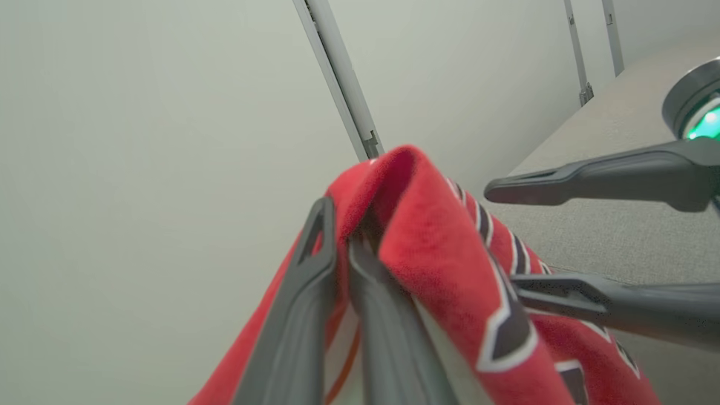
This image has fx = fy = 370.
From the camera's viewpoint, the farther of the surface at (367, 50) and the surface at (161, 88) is the surface at (367, 50).
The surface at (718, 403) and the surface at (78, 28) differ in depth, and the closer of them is the surface at (718, 403).
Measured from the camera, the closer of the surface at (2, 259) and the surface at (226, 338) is the surface at (2, 259).
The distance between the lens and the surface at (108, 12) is 48.7 centimetres.
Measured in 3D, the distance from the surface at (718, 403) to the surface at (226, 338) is 64.9 centimetres.
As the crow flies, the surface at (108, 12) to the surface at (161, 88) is 12.2 centimetres.
